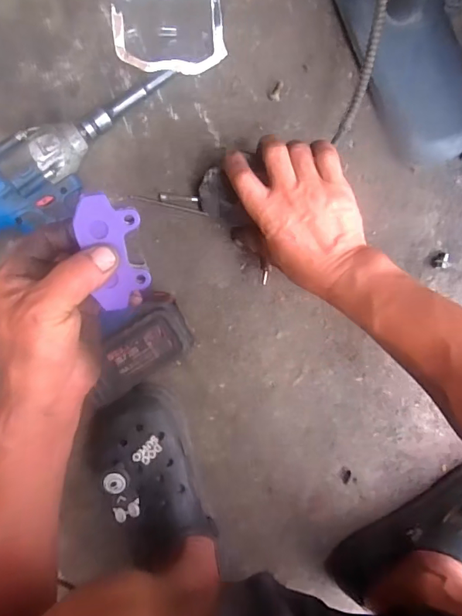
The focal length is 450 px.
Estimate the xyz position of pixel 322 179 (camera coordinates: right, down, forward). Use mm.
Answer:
(75, -106, 368)

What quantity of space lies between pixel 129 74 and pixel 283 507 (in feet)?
1.606

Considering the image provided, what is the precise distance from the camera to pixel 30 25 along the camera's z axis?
0.397 m

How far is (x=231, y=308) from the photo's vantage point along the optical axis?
0.480 m

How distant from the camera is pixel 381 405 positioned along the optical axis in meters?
0.528

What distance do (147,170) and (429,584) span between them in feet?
1.599

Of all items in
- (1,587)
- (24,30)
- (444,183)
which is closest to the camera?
(1,587)

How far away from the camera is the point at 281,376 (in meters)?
0.503

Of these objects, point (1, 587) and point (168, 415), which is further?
point (168, 415)

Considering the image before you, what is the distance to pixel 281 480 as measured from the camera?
1.715 feet

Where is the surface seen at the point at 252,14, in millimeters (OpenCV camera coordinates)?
(21, -285, 421)

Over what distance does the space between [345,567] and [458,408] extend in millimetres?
343

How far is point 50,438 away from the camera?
0.934 feet

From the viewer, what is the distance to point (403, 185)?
0.480 m

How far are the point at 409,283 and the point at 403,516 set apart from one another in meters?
0.331

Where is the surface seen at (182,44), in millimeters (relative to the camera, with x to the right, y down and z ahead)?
(-46, -252, 411)

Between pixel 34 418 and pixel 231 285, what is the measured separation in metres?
0.255

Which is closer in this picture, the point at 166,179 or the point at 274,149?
the point at 274,149

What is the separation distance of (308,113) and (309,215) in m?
0.146

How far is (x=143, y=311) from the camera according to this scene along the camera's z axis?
0.396 m

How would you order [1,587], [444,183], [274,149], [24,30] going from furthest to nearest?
[444,183] → [24,30] → [274,149] → [1,587]

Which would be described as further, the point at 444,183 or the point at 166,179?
the point at 444,183

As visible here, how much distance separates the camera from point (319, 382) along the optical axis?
1.682 ft
